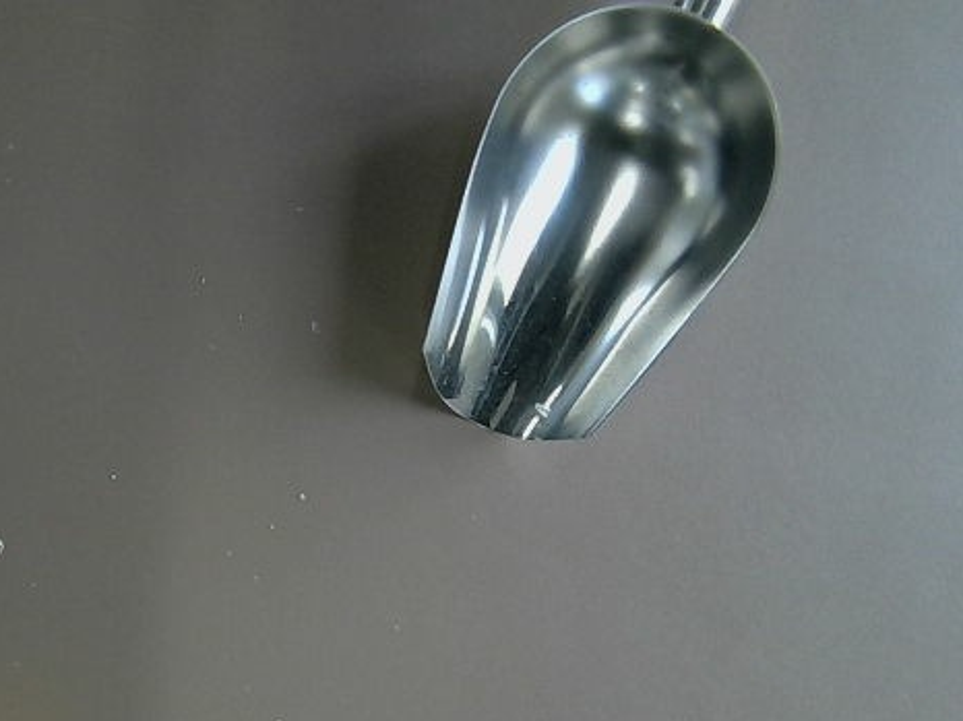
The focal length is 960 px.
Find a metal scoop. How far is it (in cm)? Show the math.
Position in the image: (623, 174)
Edge pixels: (472, 167), (735, 255)
Size in pixels = sqrt((735 - 472)**2 + (255 - 167)**2) = 277 px
Actual size ~ 9.4 cm
Depth = focal length * actual size / size in pixels = 960 * 9.4 / 277 = 32.6 cm
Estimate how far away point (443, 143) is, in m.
0.35
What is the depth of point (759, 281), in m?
0.36
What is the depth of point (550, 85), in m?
0.32
